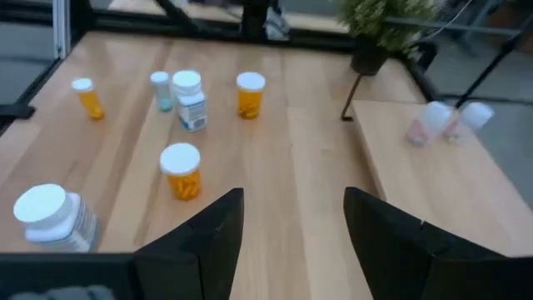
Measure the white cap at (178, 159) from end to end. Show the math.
Actual size ≈ 4.5 cm
Edge pixels: (160, 159), (200, 159)
Size in pixels = 200 − 160 = 40 px
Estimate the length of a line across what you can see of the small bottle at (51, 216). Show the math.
Actual size ≈ 7.8 cm
Edge pixels: (14, 215), (96, 219)
Size in pixels = √((96 − 14)² + (219 − 215)²) = 82 px
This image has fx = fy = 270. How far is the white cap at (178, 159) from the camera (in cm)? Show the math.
Distance = focal length × actual size ÷ size in pixels = 270 × 4.5 ÷ 40 = 30.4 cm
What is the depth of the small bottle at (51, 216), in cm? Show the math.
Distance = focal length × actual size ÷ size in pixels = 270 × 7.8 ÷ 82 = 25.7 cm
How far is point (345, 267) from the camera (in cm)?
31.5
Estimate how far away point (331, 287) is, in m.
0.30
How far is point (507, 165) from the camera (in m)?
1.68
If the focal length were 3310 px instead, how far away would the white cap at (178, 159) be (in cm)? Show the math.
Distance = focal length × actual size ÷ size in pixels = 3310 × 4.5 ÷ 40 = 372.4 cm
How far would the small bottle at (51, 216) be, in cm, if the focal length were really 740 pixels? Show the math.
Distance = focal length × actual size ÷ size in pixels = 740 × 7.8 ÷ 82 = 70.4 cm
